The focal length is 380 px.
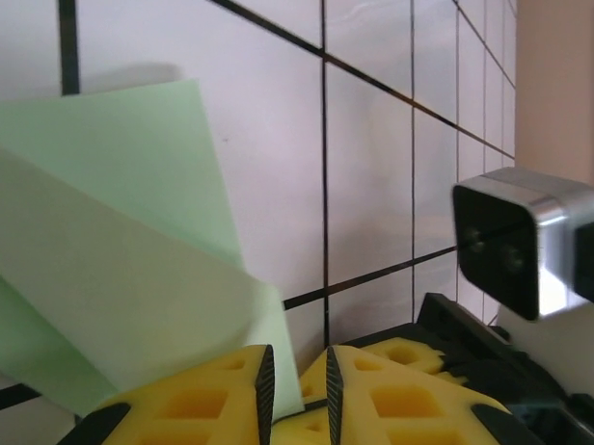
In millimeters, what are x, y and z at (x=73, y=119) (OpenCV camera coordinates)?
(-49, -23, 83)

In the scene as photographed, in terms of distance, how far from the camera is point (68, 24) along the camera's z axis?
0.08 meters

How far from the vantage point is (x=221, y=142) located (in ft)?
0.38

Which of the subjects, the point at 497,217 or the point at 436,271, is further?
the point at 436,271

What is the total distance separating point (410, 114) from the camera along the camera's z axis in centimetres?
23.6

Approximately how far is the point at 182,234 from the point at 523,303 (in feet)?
0.37

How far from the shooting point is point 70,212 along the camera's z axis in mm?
80

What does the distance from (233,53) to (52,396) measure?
0.10 m

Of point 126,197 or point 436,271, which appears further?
point 436,271

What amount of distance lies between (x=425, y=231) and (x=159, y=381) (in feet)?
0.72

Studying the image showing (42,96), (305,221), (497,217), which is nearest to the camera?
(42,96)

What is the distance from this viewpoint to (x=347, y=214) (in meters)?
0.18

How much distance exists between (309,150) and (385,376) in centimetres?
9.9

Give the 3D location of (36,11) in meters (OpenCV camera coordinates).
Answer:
(-0.053, -0.043, 0.077)

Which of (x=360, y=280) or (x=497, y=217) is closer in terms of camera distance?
(x=497, y=217)

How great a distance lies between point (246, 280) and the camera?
4.48 inches

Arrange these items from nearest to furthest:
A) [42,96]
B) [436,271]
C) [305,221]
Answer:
[42,96]
[305,221]
[436,271]

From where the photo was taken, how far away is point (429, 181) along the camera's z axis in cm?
26.5

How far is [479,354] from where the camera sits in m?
0.14

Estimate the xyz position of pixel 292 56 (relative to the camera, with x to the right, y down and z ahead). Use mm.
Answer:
(-2, -63, 143)

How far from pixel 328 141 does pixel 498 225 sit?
74 mm

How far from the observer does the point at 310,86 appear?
0.15m

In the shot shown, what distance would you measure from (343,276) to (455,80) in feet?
0.74
